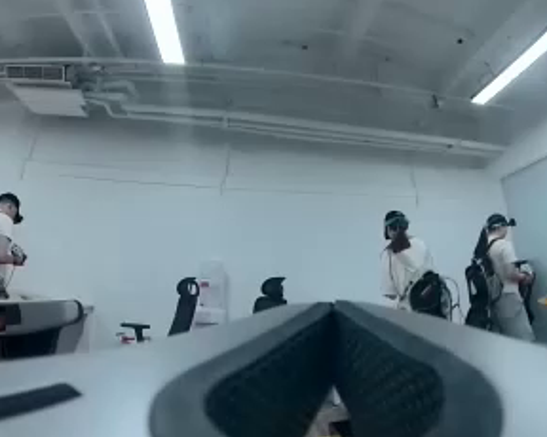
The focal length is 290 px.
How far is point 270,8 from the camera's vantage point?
2.452 meters

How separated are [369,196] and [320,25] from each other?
2.066 metres

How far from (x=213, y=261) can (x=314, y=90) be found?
7.777ft

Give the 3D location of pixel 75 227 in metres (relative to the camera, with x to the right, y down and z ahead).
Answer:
(-2.198, 0.163, 3.021)

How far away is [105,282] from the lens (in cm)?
292.4

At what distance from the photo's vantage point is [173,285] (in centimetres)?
297.4

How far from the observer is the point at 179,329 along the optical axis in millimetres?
2262

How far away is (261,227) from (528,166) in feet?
11.044

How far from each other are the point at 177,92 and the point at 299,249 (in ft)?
7.669

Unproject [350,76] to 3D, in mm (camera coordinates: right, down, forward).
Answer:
(949, -1805, 3270)

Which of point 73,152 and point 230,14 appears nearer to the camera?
point 230,14

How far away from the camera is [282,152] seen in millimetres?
3375

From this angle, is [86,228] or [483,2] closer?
[483,2]

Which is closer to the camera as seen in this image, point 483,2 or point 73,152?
point 483,2

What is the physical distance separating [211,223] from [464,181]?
10.948 ft

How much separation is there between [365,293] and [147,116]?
3007 millimetres

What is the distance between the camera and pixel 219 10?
2.513m

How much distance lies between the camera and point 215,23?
105.59 inches

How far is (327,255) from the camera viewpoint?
3126 mm

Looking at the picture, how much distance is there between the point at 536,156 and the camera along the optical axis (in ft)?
8.221

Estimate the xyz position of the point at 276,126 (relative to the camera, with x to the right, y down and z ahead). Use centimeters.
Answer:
(1.1, -96.7, 294.1)
